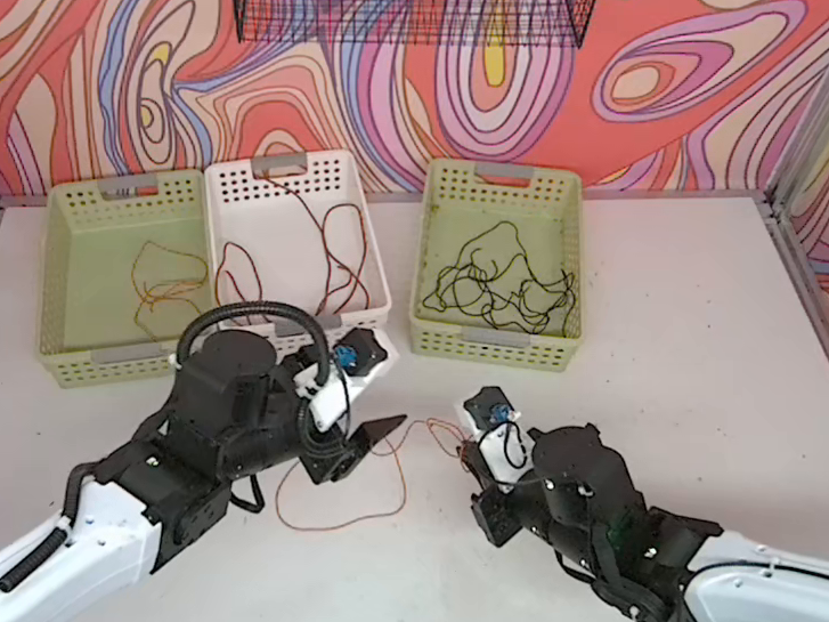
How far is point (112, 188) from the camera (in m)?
1.258
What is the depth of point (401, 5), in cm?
105.8
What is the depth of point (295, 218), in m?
1.199
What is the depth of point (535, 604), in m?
0.864
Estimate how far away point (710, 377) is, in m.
1.061
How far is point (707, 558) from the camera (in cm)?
60.9
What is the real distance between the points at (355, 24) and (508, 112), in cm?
25.6
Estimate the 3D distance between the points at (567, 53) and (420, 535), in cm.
65.5
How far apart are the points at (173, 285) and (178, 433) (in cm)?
47.8
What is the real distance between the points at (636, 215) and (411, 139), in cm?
36.0
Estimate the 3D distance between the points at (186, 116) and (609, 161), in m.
0.620
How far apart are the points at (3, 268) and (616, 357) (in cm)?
83.2
